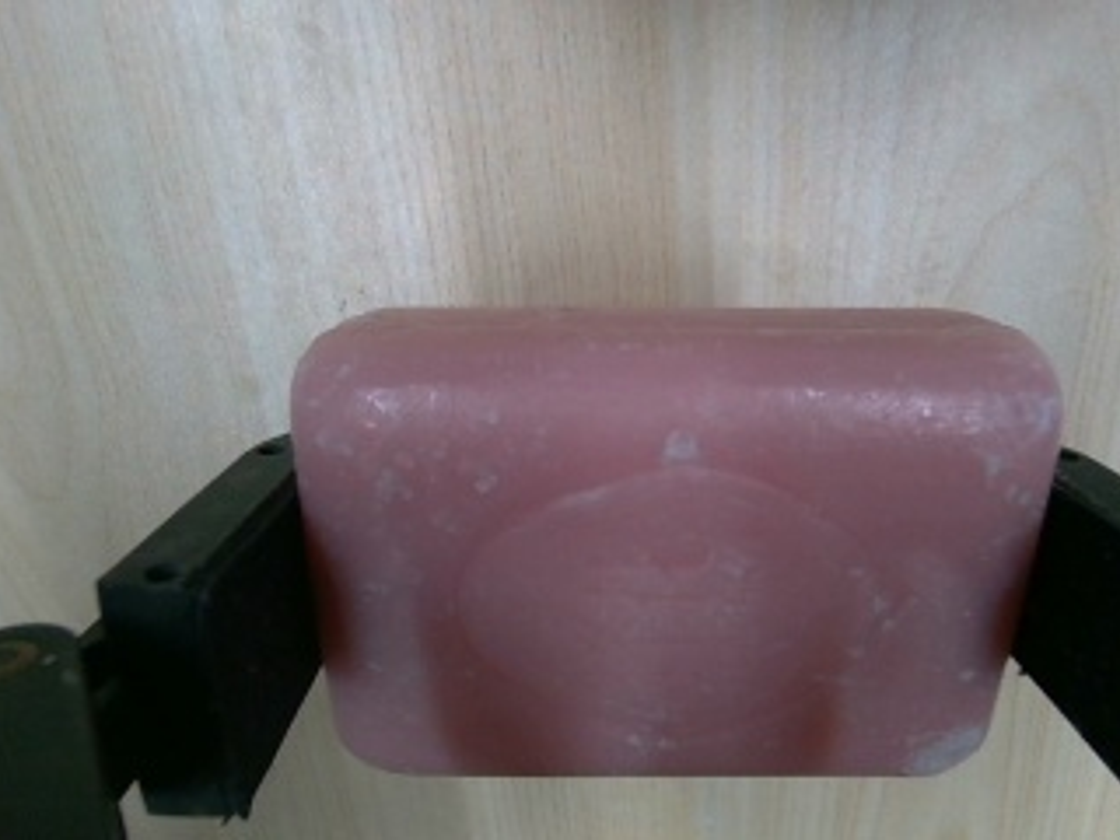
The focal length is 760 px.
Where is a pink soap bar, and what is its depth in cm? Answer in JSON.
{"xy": [670, 519], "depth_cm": 6.8}
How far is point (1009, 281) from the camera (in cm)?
14.1
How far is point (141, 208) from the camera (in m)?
0.134
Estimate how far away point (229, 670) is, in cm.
6.4
